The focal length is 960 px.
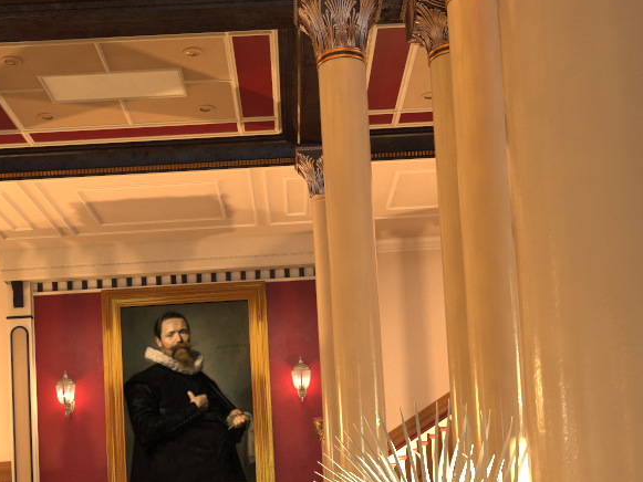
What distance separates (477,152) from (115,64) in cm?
417

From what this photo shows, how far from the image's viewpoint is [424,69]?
9.69 meters

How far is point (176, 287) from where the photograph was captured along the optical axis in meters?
15.1

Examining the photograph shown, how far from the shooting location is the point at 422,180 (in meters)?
13.1

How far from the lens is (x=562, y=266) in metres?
1.22

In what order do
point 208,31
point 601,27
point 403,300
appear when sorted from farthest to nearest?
1. point 403,300
2. point 208,31
3. point 601,27

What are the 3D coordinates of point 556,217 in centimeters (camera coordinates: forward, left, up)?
(125, -30, 3)

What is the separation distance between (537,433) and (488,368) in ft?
15.8

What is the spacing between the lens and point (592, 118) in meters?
1.23

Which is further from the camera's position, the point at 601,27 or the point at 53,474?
the point at 53,474

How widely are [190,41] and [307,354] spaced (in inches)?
276

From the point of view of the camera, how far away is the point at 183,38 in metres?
8.76

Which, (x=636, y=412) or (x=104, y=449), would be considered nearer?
(x=636, y=412)

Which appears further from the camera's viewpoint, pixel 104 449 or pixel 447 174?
pixel 104 449

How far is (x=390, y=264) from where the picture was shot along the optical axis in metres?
15.6

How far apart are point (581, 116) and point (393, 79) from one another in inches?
343

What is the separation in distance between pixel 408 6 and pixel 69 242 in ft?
27.8

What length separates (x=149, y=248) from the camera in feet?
49.0

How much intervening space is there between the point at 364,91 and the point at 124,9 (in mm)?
1929

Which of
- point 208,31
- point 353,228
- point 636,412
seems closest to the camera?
point 636,412

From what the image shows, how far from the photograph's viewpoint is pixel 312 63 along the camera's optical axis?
8728 millimetres

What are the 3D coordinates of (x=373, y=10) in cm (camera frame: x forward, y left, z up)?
(759, -36, 165)

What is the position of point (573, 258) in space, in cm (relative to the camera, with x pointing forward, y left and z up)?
(121, -31, -2)
